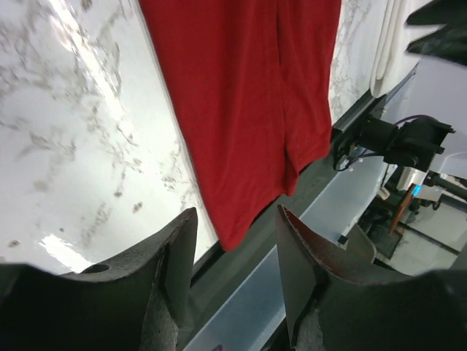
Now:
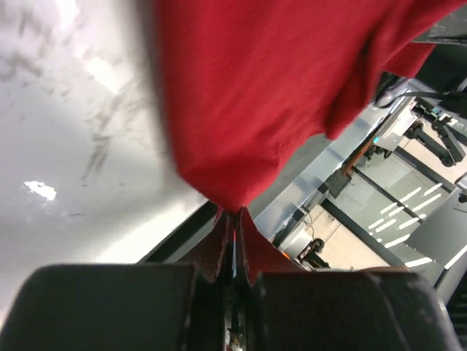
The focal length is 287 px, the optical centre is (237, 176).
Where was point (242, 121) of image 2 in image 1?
[230, 192]
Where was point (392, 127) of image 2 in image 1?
[409, 179]
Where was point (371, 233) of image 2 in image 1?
hidden
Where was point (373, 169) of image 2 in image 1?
[426, 223]
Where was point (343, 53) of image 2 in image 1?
[274, 157]
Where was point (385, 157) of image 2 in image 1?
[435, 209]
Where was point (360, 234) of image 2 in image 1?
hidden
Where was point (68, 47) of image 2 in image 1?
[178, 181]
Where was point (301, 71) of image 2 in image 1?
[252, 169]
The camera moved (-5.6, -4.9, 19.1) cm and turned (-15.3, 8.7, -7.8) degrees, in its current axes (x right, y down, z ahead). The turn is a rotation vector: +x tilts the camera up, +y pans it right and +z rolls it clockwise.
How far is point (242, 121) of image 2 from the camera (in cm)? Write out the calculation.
Match in image 1: (230, 192)
Lens distortion: small
With the camera's turn undone = (230, 192) rotated by (15.3, -8.7, 7.8) degrees = (188, 110)
Disparity in x = 188 - 242 = -54 px
Pixels from centre = 188 - 237 = -49 px
Depth = (focal length * move right - pixels from centre * move ahead) / disparity = (287 * (-5.6) - (-49) * 19.1) / (-54) = (-1607.2 - (-935.9)) / (-54) = -671.3 / (-54) = 12.4 cm
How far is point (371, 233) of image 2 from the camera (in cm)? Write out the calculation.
Match in image 1: hidden, so can't triangulate
Depth by eye: about 374.4 cm
